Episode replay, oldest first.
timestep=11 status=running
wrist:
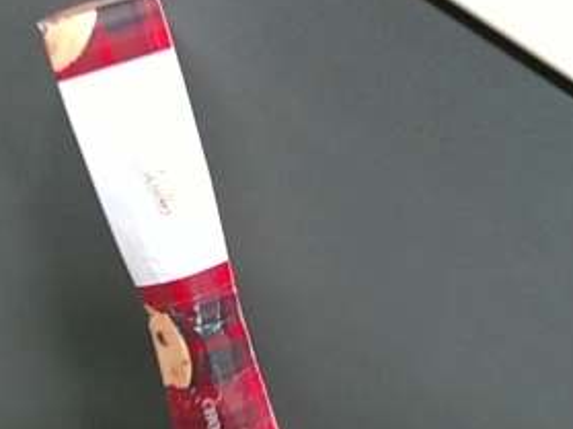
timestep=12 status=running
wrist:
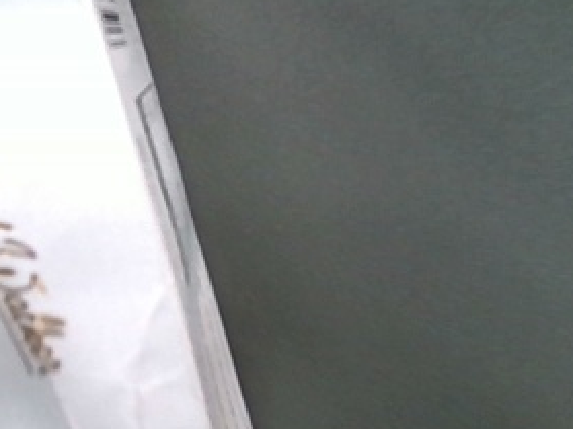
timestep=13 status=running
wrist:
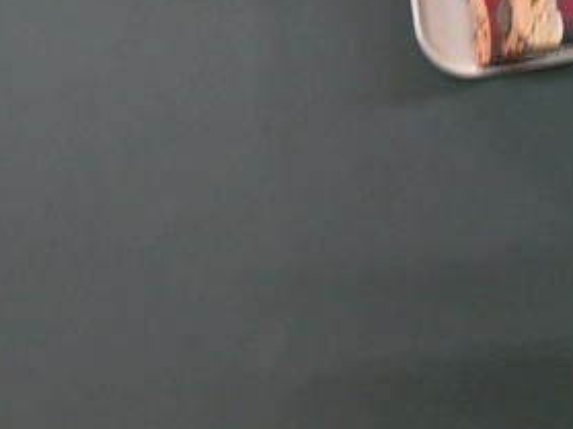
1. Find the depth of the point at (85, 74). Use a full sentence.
The point at (85, 74) has a depth from the camera of 18.5 inches.
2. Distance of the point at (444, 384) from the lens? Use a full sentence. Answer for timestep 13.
From the lens, the point at (444, 384) is about 19.5 inches away.
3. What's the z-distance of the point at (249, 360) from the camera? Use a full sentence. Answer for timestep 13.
The point at (249, 360) lies at roughly 19.3 inches from the camera.
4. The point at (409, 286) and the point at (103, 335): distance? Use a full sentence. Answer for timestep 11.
The 3D distance between the point at (409, 286) and the point at (103, 335) comes to 5.5 inches.
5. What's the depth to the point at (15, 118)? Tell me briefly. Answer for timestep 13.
The point at (15, 118) is at a depth of 18.6 inches.
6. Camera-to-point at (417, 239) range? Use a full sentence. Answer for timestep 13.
The range from the camera to the point at (417, 239) is 19.0 inches.
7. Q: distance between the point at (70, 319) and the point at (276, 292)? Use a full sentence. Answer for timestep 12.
The point at (276, 292) lies at a distance from the point at (70, 319) of about 3.5 inches.
